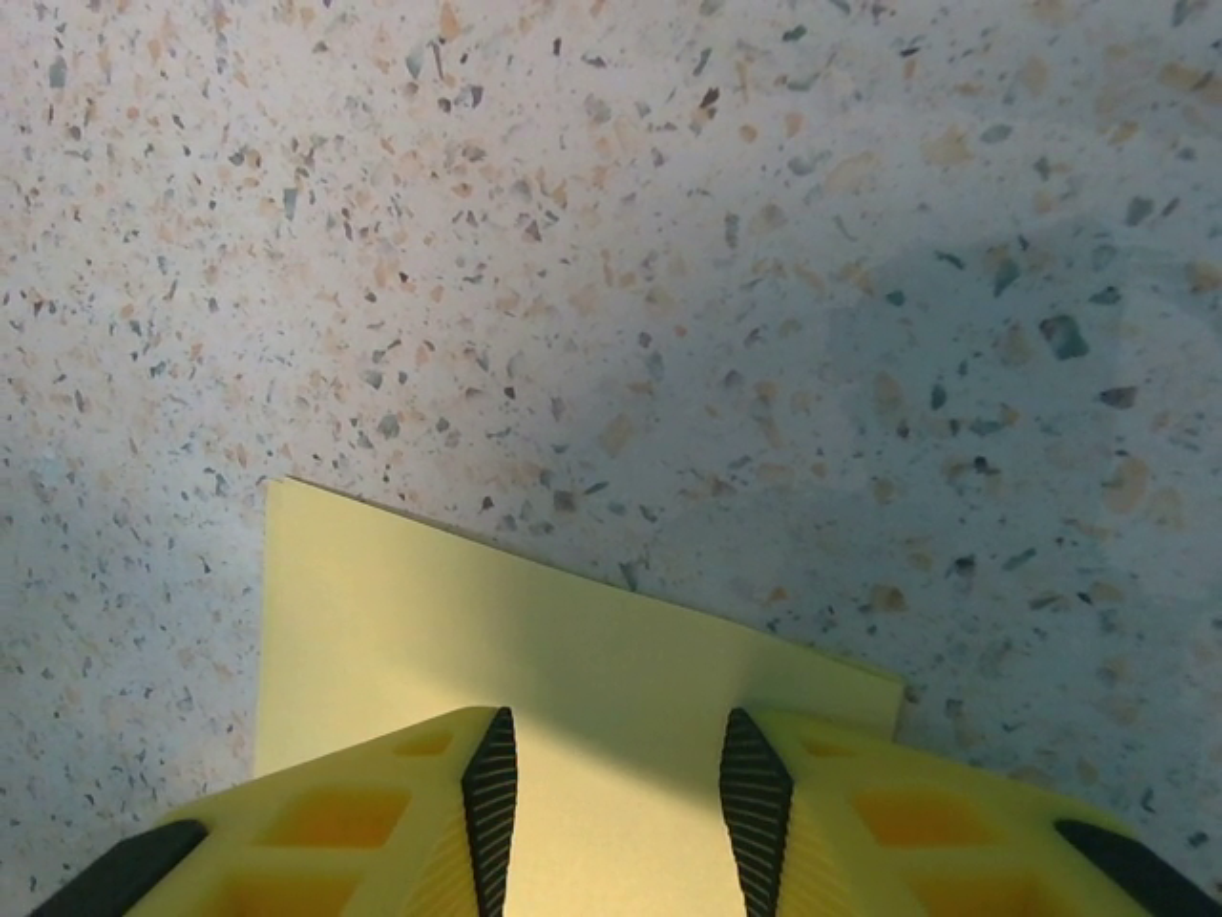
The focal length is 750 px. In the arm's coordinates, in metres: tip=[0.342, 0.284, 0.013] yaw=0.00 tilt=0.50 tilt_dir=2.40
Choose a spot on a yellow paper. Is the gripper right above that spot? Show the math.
Yellow paper: pixel (401, 621)
Going straight down, the gripper lands at: (640, 725)
Gap right in the image ≈ -0.038 m
Gap up in the image ≈ 0.009 m
Image right, in the arm's axes = (cos(yaw), sin(yaw)) = (cos(0.00), sin(0.00)) = (1.000, 0.000)
Image up, in the arm's axes = (-sin(yaw), cos(yaw)) = (0.000, 1.000)
Move = gap right * image right + gap up * image up = -0.038 * (1.000, 0.000) + 0.009 * (0.000, 1.000) = (-0.038, 0.009) m
Target = tip + move = (0.342, 0.284) + (-0.038, 0.009) = (0.304, 0.293) m
Length of the move = sqrt((-0.038)^2 + 0.009^2) = 0.039 m
Lined up (within 0.02 m)? 0.039 >= 0.02, so no
